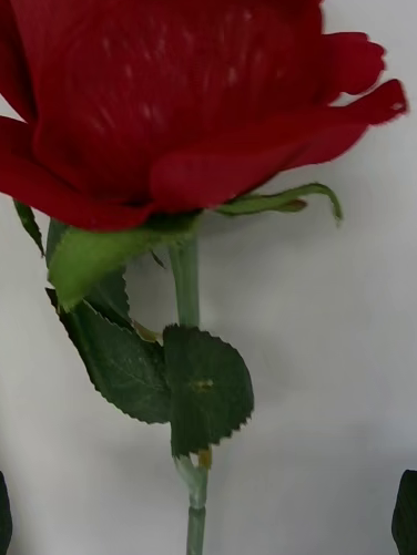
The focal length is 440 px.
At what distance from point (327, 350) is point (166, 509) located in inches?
3.47

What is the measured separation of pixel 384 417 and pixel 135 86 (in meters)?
0.144

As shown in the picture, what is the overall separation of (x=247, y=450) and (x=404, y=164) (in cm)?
11.3

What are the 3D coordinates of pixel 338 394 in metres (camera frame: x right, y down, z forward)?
(0.046, 0.042, 0.156)

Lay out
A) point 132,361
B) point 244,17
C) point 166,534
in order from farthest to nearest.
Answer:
point 166,534 → point 132,361 → point 244,17

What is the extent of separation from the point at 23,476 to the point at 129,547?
5.1 cm

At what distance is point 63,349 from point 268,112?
0.112m

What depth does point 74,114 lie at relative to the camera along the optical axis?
6.7 cm

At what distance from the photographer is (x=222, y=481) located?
166 millimetres

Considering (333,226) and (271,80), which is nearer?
(271,80)

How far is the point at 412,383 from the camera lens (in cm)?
15.5

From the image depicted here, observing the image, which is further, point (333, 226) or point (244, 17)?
point (333, 226)

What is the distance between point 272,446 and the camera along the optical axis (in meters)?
0.161

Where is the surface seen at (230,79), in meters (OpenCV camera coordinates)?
(0.003, -0.030, 0.065)

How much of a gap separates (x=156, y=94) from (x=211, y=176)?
0.015 meters

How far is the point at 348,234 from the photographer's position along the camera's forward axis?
0.457 ft

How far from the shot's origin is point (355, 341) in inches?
5.90

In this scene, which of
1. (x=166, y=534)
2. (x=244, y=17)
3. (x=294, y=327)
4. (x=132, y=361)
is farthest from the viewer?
(x=166, y=534)

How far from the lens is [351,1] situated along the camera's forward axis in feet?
0.397

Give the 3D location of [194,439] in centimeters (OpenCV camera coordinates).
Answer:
(-0.3, 3.6, 9.8)

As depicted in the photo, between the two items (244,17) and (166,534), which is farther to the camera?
(166,534)

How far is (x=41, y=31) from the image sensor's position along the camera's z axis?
65 mm

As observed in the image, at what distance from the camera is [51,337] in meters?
0.149
